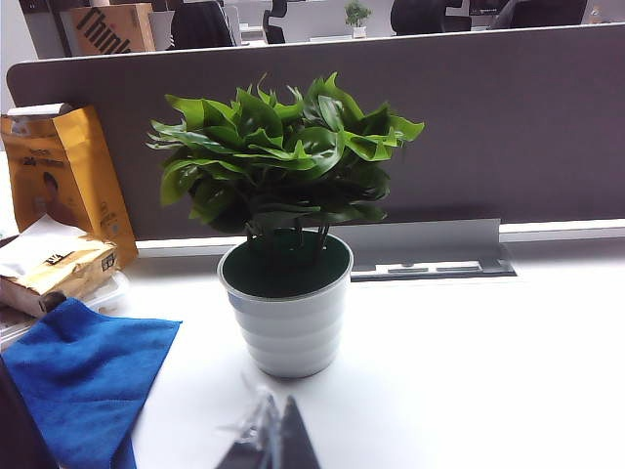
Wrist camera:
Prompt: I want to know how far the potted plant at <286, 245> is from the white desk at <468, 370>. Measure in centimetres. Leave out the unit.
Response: 26.4

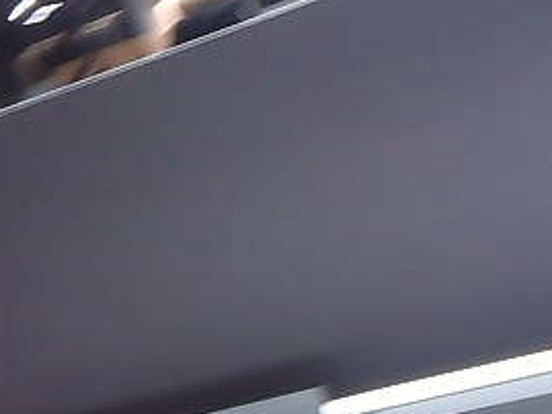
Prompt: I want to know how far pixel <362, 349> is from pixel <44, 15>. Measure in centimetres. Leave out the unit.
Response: 488.6

